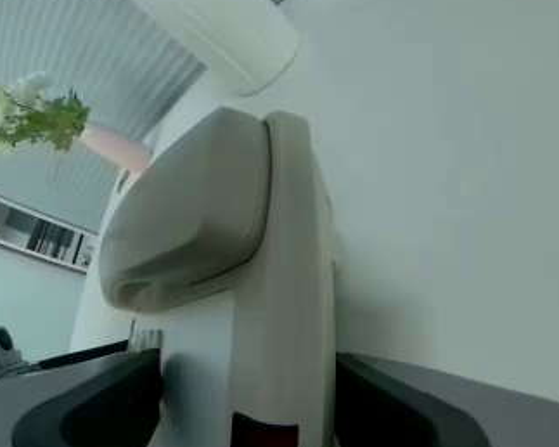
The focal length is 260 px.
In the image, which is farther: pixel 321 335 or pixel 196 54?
pixel 196 54

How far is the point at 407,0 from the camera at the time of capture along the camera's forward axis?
156mm

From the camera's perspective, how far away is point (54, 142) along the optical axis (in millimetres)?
327

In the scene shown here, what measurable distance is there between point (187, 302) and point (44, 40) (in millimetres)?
597

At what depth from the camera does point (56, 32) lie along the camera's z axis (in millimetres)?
311

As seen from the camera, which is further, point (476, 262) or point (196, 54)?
point (196, 54)

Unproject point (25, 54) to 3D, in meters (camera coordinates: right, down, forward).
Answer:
(-0.496, -0.348, 0.320)

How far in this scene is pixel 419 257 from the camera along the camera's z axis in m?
0.101

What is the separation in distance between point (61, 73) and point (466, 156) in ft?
2.158

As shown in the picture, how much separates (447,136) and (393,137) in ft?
0.088

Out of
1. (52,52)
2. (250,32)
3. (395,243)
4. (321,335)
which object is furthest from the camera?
(52,52)

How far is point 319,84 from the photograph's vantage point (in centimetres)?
18.5

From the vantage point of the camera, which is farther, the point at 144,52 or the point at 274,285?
the point at 144,52

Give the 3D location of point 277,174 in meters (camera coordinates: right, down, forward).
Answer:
(0.000, -0.014, 0.076)

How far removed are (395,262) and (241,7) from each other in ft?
0.704

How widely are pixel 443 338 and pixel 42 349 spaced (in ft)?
6.942

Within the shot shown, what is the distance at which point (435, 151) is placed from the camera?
4.38 inches

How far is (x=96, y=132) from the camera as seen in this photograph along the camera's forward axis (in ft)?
1.167

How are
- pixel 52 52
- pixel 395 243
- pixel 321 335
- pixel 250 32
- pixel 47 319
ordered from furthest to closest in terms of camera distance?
1. pixel 47 319
2. pixel 52 52
3. pixel 250 32
4. pixel 395 243
5. pixel 321 335

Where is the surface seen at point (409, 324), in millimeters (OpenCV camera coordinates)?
(50, 38, 94)

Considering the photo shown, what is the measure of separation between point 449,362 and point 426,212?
0.193ft

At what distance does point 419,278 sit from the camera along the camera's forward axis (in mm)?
98

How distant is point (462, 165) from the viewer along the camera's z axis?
10.1 centimetres
